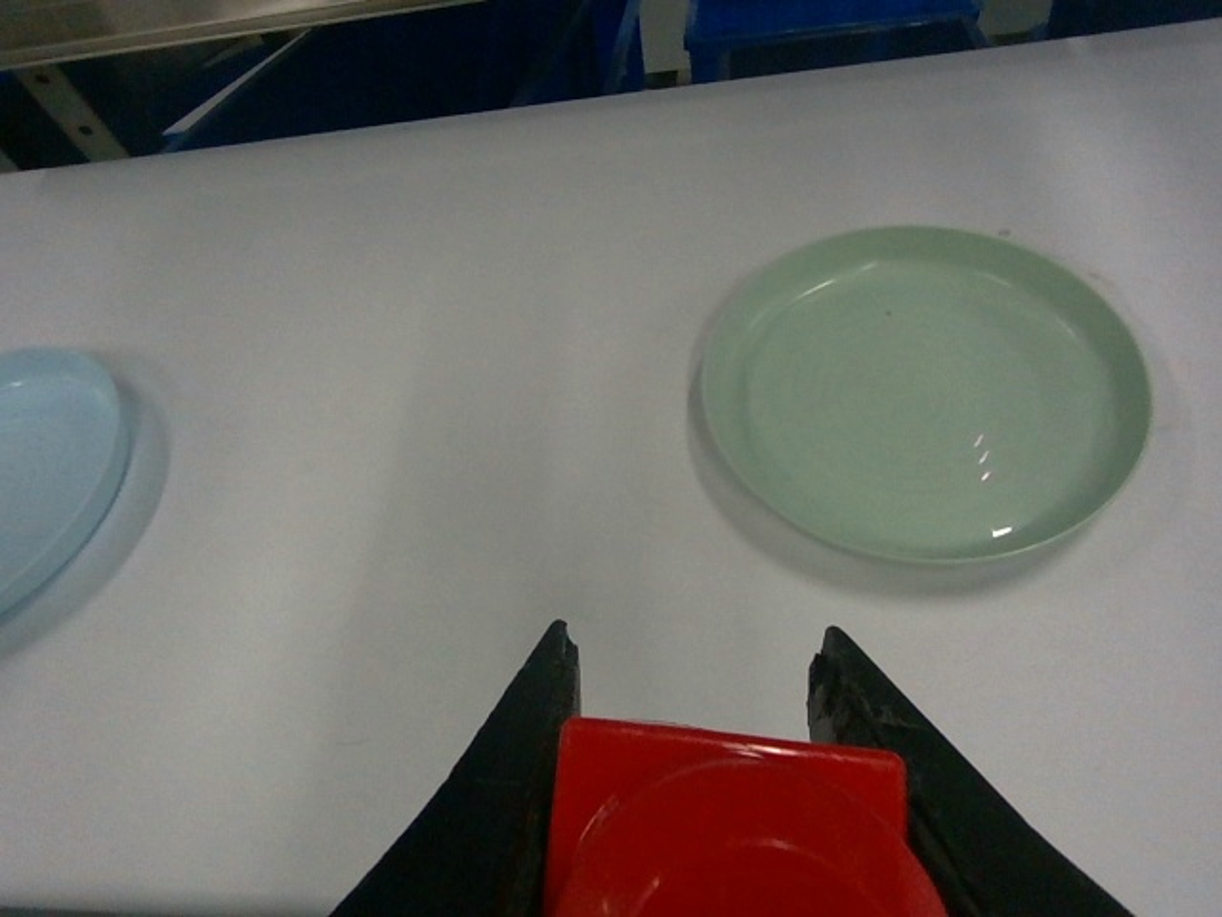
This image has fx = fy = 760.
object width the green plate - 18.7 centimeters.
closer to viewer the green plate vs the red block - The red block.
